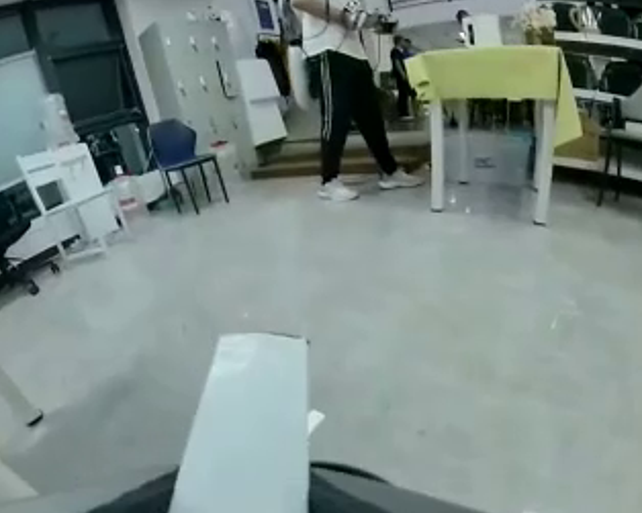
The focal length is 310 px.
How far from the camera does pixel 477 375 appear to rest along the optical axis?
0.646 meters

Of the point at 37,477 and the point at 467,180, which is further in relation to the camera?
the point at 467,180

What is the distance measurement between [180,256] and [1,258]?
51.80 inches

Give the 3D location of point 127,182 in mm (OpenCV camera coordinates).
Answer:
(-1794, -777, 2584)

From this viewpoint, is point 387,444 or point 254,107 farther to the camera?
point 254,107

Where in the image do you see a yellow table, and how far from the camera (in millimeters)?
[491,68], 1246 millimeters

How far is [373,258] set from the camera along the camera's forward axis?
49.11 inches

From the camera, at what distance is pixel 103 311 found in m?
1.100

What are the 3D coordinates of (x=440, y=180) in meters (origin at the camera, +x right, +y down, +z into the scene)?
(0.619, -0.396, 1.616)

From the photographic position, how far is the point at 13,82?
1962 millimetres

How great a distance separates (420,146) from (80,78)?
11.620 feet

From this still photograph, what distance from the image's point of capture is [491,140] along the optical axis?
2155 millimetres

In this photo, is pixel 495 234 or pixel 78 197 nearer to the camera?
pixel 495 234

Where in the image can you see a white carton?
(240, 471)

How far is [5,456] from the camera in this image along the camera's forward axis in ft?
1.361

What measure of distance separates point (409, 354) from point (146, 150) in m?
3.938

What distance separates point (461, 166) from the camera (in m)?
2.276

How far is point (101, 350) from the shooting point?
0.837 m

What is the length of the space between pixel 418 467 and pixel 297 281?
30.36 inches
